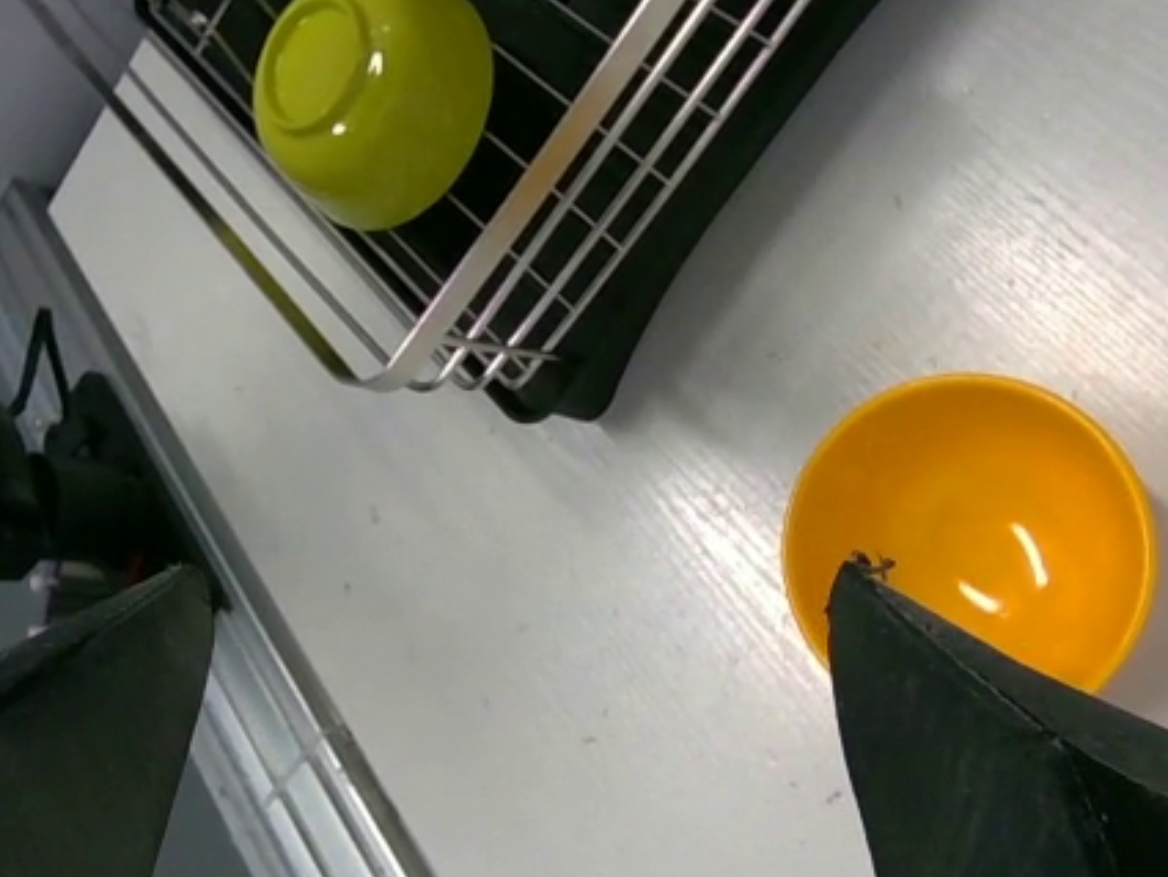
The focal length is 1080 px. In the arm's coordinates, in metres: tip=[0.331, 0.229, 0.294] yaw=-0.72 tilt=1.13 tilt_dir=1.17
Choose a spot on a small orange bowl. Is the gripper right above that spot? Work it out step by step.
Small orange bowl: pixel (1004, 509)
Spot straight below the gripper: (999, 619)
Error right in the picture ≈ 0.009 m
Error up in the picture ≈ 0.036 m
Picture right, in the arm's axes = (cos(yaw), sin(yaw)) = (cos(-0.72), sin(-0.72)) = (0.752, -0.659)
Picture up, in the arm's axes = (-sin(yaw), cos(yaw)) = (0.659, 0.752)
Move = error right × picture right + error up × picture up = 0.009 × (0.752, -0.659) + 0.036 × (0.659, 0.752) = (0.030, 0.021) m
Goal = tip + move = (0.331, 0.229) + (0.030, 0.021) = (0.361, 0.250) m
Distance to move = √(0.030² + 0.021²) = 0.037 m
Lined up (within 0.02 m)? 0.037 ≥ 0.02, so no
